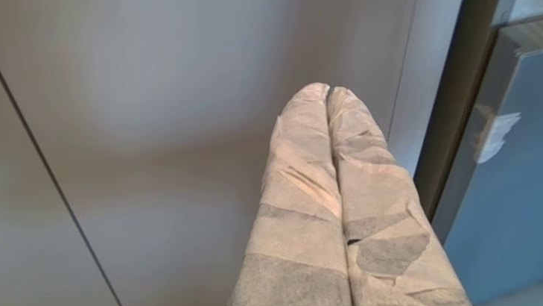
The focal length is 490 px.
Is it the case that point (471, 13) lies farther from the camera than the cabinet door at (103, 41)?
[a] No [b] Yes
[b] Yes
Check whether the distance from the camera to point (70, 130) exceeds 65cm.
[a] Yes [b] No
[b] No
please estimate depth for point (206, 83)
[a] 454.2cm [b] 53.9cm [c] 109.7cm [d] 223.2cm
[b] 53.9cm
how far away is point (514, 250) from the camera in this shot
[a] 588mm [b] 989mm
[b] 989mm
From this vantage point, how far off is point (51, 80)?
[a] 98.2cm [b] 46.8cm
[b] 46.8cm
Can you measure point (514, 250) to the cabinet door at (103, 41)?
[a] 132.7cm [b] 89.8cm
[b] 89.8cm
